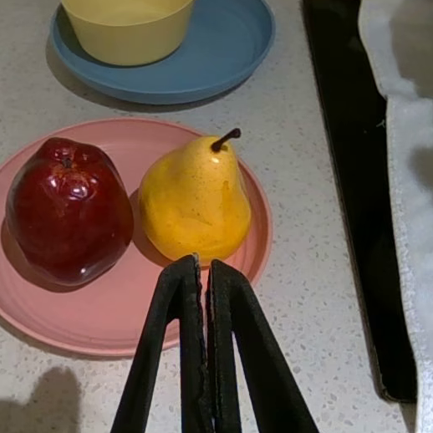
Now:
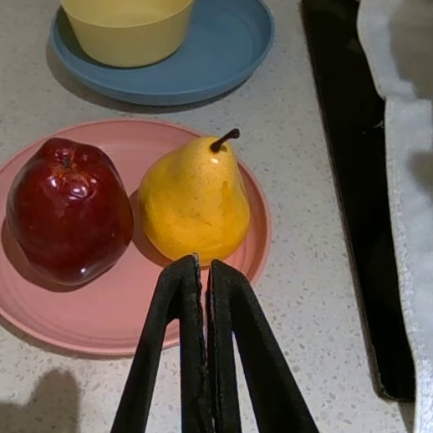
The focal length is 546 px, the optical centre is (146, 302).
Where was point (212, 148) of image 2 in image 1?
[213, 147]
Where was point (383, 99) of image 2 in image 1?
[384, 98]
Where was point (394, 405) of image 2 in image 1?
[396, 406]
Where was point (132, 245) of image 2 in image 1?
[132, 245]
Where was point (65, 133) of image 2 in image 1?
[65, 132]
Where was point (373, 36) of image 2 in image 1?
[374, 34]
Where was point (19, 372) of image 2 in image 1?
[19, 373]
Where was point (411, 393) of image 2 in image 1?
[413, 394]
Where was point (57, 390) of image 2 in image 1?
[56, 391]
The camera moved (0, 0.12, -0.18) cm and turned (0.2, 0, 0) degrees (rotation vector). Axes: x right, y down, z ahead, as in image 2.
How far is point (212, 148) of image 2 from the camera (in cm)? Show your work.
Same point in image 1: (213, 147)
Lens distortion: small
Without the rotation = (213, 147) rotated by (-0.2, 0, 0) degrees = (213, 149)
Disparity in x = 213 - 212 = 1 px, too small to triangulate
Estimated depth: about 30.5 cm
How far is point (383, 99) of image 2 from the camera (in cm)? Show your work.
Same point in image 1: (384, 98)
Lens distortion: small
Without the rotation = (384, 98) rotated by (-0.2, 0, 0) degrees = (384, 100)
Disparity in x = 384 - 383 = 1 px, too small to triangulate
Estimated depth: about 47.4 cm
